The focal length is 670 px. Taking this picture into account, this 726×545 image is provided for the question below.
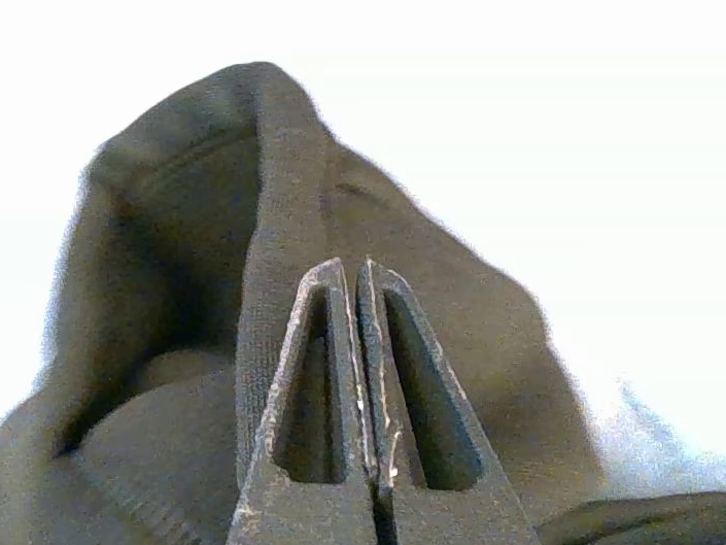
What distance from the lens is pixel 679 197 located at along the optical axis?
31.4 cm

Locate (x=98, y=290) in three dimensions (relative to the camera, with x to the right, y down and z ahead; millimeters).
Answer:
(-82, 5, 200)

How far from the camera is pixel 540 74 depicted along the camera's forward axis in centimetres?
32.8

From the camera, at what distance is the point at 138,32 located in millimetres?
317

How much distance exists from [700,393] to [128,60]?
296 mm

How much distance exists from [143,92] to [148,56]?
19mm

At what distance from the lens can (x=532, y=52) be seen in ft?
1.089

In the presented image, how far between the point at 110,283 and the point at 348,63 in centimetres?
17.4

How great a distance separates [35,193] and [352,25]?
6.67 inches

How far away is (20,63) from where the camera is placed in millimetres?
304

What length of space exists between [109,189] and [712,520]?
238 mm

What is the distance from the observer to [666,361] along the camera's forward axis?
29.4 cm

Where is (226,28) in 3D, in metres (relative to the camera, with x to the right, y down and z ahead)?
(-0.067, -0.118, 0.322)

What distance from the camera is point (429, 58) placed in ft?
1.073

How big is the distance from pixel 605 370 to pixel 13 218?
0.265 meters

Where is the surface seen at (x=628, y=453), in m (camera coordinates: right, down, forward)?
(0.108, 0.075, 0.282)

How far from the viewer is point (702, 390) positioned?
0.957ft

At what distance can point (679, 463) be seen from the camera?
0.282 m
